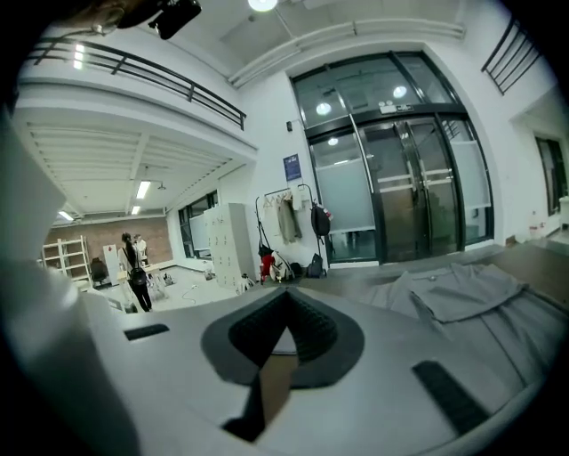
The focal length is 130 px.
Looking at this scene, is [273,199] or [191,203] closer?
[273,199]

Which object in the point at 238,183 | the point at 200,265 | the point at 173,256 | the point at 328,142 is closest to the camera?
the point at 328,142

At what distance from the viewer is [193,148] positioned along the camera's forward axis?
196.7cm

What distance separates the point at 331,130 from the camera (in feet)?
6.944

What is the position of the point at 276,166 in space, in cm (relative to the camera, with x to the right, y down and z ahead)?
(-17.9, -104.1, 239.7)

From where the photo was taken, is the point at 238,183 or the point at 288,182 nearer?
the point at 288,182

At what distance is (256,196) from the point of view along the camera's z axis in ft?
8.744

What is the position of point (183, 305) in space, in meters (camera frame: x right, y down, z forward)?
(-2.022, 1.617, 2.008)

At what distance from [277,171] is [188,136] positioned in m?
1.541

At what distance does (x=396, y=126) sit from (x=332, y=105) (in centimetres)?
127.9

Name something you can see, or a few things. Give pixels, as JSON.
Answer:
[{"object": "shirt", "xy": [471, 289]}]

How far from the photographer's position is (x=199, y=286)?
291.7 centimetres

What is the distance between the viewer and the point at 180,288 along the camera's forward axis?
2.824 metres

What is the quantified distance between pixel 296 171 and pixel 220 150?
1.339 meters

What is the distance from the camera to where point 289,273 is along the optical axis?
2028mm

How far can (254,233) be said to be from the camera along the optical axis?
2770 mm

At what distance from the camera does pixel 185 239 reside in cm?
502.2

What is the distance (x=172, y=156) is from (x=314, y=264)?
10.528ft
